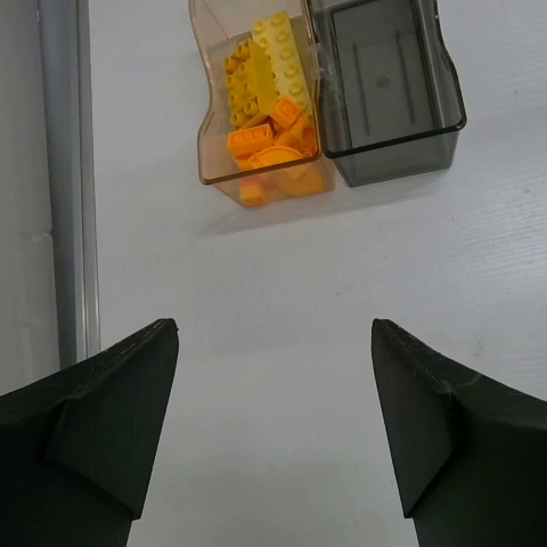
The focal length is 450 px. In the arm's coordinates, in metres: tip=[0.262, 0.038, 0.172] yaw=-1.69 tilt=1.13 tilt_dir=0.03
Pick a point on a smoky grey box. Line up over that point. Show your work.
Smoky grey box: pixel (388, 80)
Where the gripper would land: (351, 352)
Error right in the picture ≈ 0.036 m
Error up in the picture ≈ 0.195 m
Picture right, in the arm's axes = (cos(yaw), sin(yaw)) = (cos(-1.69), sin(-1.69)) = (-0.119, -0.993)
Picture up, in the arm's axes = (-sin(yaw), cos(yaw)) = (0.993, -0.119)
Move = error right · picture right + error up · picture up = 0.036 · (-0.119, -0.993) + 0.195 · (0.993, -0.119) = (0.189, -0.059) m
Target = tip + move = (0.262, 0.038) + (0.189, -0.059) = (0.451, -0.021) m
Distance to move = √(0.189² + (-0.059)²) = 0.198 m
Already lined up (within 0.02 m)? 0.198 ≥ 0.02, so no
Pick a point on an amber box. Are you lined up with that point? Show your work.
Amber box: pixel (202, 127)
Where the gripper would land: (351, 352)
Error right in the picture ≈ -0.082 m
Error up in the picture ≈ 0.144 m
Picture right, in the arm's axes = (cos(yaw), sin(yaw)) = (cos(-1.69), sin(-1.69)) = (-0.119, -0.993)
Picture up, in the arm's axes = (-sin(yaw), cos(yaw)) = (0.993, -0.119)
Move = error right · picture right + error up · picture up = -0.082 · (-0.119, -0.993) + 0.144 · (0.993, -0.119) = (0.153, 0.064) m
Target = tip + move = (0.262, 0.038) + (0.153, 0.064) = (0.415, 0.102) m
Distance to move = √(0.153² + 0.064²) = 0.166 m
Lined up (within 0.02 m)? 0.166 ≥ 0.02, so no
